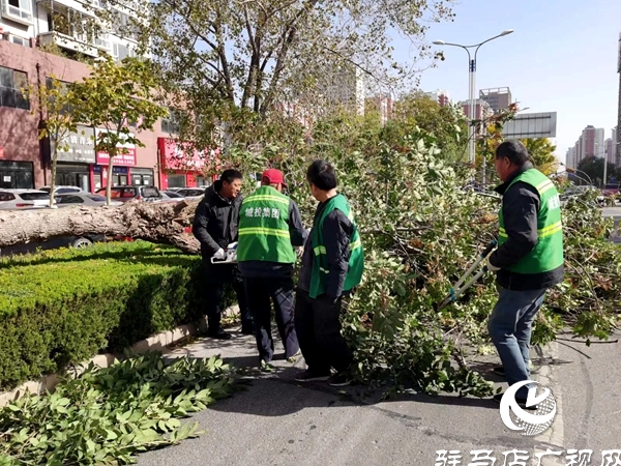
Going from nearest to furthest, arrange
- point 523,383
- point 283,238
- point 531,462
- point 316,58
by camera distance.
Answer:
point 531,462 < point 523,383 < point 283,238 < point 316,58

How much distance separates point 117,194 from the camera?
24089 mm

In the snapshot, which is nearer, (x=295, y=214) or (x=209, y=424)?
(x=209, y=424)

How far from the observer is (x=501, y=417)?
3629 millimetres

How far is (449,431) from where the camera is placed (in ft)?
11.4

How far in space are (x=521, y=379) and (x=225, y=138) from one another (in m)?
8.12

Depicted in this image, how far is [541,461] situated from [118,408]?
2.66 metres

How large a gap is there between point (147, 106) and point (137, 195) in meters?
8.61

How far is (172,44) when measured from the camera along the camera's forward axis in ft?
35.1

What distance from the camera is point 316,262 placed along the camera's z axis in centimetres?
404

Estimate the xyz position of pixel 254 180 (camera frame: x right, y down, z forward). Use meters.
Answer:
(-0.69, -0.64, 6.50)

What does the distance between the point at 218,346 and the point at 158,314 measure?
2.32 ft

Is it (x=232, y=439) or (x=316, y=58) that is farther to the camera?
(x=316, y=58)

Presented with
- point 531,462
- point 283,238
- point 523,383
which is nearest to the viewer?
point 531,462

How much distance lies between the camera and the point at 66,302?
411 centimetres

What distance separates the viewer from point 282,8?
33.0ft

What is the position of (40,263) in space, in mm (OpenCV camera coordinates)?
(-3221, 365, 6295)

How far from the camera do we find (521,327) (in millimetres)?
3900

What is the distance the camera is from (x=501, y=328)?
148 inches

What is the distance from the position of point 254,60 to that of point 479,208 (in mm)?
6677

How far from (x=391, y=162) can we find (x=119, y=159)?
30.8 metres

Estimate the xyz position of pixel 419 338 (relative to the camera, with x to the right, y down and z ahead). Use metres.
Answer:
(0.90, 0.87, 4.36)
